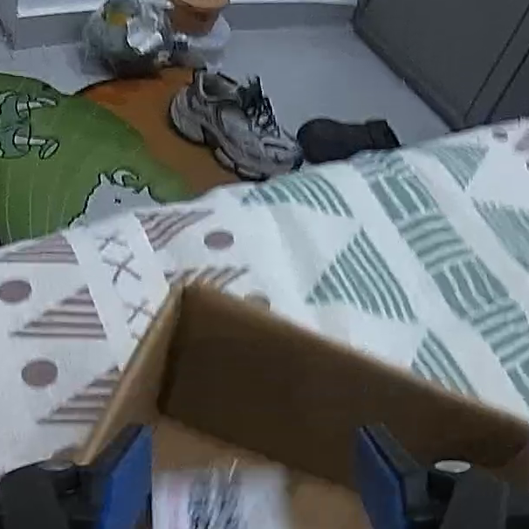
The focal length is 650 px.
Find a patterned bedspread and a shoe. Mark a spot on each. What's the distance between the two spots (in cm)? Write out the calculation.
Patterned bedspread: pixel (504, 261), depth ≈ 45.5 cm
Shoe: pixel (227, 115), depth ≈ 111.7 cm
Gap in the image plane ≈ 36.0 cm
Depth gap = 111.7 - 45.5 = 66.2 cm
Distance = √(gap in the image plane² + depth gap²) = √(36.0² + 66.2²) = 75.4 cm
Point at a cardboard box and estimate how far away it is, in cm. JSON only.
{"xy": [227, 383], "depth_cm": 27.3}
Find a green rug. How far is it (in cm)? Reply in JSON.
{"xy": [43, 158], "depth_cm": 104.2}
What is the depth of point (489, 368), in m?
0.387
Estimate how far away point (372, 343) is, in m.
0.374
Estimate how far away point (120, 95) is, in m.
1.205
